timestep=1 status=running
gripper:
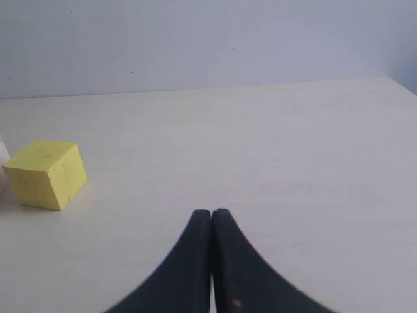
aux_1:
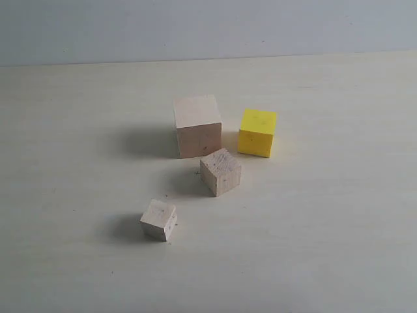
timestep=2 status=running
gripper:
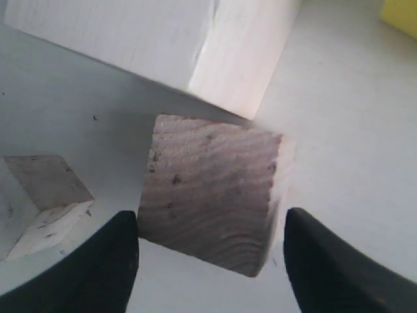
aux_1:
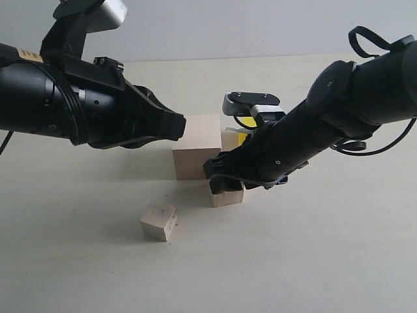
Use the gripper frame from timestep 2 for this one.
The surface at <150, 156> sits 0.123 m from the camera.
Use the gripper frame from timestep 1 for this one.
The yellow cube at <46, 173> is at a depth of 0.360 m.
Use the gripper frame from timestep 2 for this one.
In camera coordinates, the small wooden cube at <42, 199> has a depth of 0.164 m.
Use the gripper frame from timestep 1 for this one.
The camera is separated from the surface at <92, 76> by 0.667 m.
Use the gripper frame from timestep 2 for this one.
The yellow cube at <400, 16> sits 0.125 m from the camera.
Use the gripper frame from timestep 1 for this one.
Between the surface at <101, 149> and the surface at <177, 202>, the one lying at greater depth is the surface at <101, 149>.
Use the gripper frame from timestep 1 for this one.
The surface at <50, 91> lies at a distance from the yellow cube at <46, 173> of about 0.382 m.
